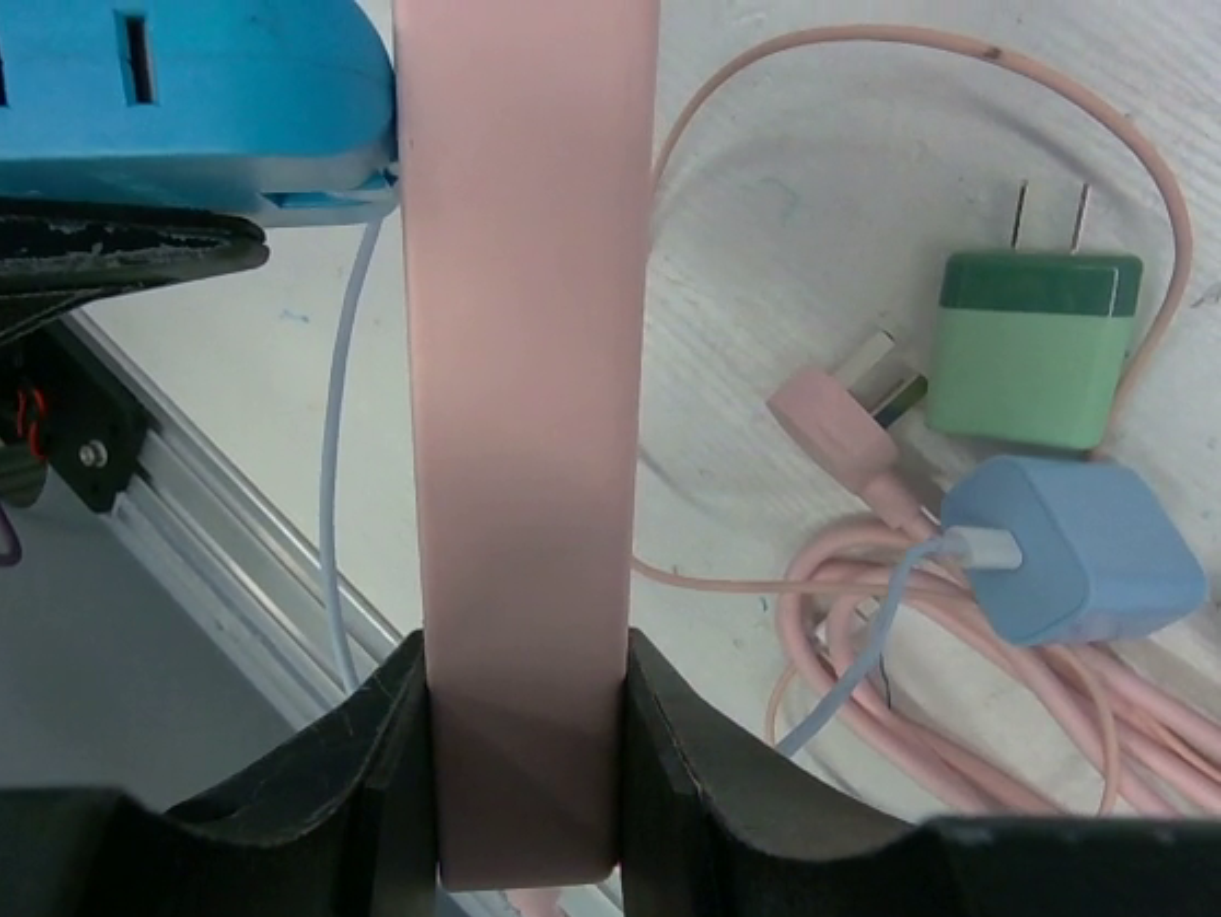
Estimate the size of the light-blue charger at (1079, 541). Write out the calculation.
Actual size: about 5.0 cm
Edge pixels: (977, 593), (1159, 502)
Size in pixels = sqrt((1159 - 977)^2 + (593 - 502)^2) = 203 px
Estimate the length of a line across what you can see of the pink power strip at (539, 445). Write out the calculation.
Actual size: about 2.6 cm
Edge pixels: (416, 445), (635, 445)
Size in pixels = 635 - 416 = 219 px
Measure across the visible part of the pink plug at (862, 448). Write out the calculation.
Actual size: about 1.7 cm
Edge pixels: (834, 477), (882, 429)
Size in pixels = sqrt((882 - 834)^2 + (477 - 429)^2) = 68 px
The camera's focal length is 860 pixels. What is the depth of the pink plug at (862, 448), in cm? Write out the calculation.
Depth = focal length * actual size / size in pixels = 860 * 1.7 / 68 = 21.5 cm
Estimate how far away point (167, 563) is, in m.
0.43
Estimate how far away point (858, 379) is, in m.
0.24
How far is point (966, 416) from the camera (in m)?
0.21
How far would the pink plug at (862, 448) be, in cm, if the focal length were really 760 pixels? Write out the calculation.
Depth = focal length * actual size / size in pixels = 760 * 1.7 / 68 = 19.0 cm
